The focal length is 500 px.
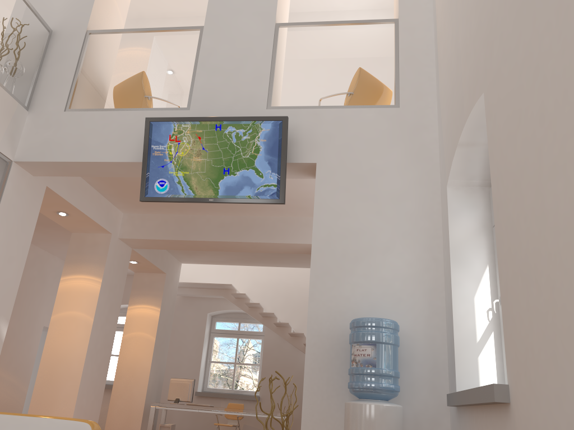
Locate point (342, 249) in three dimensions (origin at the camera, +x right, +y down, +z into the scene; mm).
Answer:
(486, 305, 4333)

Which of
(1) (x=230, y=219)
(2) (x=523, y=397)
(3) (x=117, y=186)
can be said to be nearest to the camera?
(2) (x=523, y=397)

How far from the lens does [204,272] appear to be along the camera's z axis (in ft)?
36.8

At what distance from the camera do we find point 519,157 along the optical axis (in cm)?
221

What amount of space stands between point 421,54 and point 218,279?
24.4 feet

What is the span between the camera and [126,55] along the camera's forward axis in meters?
5.51

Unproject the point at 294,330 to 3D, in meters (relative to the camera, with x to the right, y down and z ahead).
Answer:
(0.14, 2.38, 10.20)

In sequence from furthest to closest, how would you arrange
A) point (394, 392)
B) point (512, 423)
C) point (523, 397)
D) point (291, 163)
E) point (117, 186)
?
point (117, 186) → point (291, 163) → point (394, 392) → point (512, 423) → point (523, 397)

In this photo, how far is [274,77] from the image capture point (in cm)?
514

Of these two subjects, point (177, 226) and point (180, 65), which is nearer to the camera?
point (180, 65)

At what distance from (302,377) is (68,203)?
19.8 feet

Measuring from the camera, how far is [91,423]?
10.0ft

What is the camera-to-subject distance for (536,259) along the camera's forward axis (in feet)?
6.48

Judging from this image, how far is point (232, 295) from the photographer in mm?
9959

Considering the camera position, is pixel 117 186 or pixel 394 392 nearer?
pixel 394 392

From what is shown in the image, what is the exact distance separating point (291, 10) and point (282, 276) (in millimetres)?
5463

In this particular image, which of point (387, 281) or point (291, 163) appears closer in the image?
point (387, 281)

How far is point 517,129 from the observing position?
2.26 m

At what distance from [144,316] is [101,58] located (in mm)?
5021

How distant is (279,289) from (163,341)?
2770 millimetres

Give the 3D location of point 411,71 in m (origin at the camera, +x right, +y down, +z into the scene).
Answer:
(1.23, -1.42, 4.92)

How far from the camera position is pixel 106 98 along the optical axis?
5323 millimetres

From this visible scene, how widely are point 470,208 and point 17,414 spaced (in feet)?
11.6
